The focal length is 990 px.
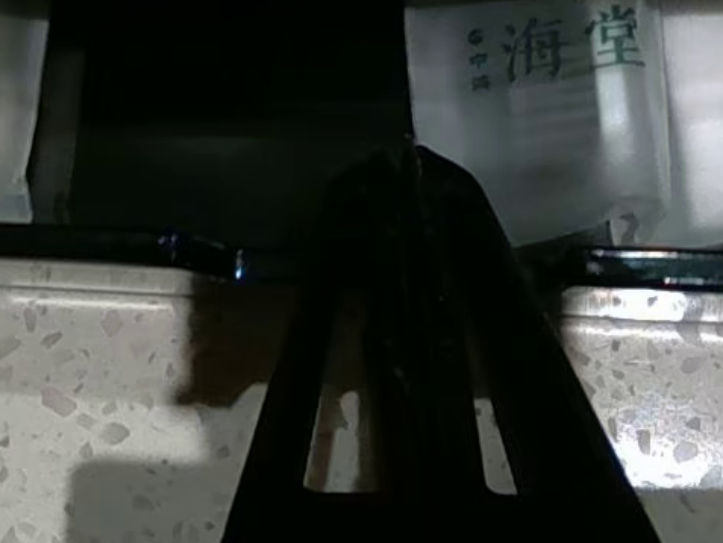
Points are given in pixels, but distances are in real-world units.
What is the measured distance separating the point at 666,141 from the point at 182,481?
0.094m

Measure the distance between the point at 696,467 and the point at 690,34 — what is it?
0.066m

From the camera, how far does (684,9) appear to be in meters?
0.137

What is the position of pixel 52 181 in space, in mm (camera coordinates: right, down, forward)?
(-53, -15, 164)

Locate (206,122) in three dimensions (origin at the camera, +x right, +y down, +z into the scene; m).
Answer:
(-0.026, -0.025, 0.162)

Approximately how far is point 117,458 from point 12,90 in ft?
0.210

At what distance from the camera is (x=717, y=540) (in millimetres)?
154

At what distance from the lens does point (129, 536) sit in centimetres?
16.5

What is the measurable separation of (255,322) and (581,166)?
6.4 cm

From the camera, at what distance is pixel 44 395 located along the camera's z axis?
0.171 m

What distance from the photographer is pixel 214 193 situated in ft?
0.529

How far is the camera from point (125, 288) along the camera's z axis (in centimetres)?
17.1

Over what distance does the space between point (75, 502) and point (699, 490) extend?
0.335 feet

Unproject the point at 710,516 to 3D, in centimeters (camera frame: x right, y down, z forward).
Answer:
(5.3, 3.7, 15.5)

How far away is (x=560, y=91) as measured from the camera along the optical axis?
13.3 centimetres

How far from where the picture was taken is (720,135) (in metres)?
0.136

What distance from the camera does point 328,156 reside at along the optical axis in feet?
0.518
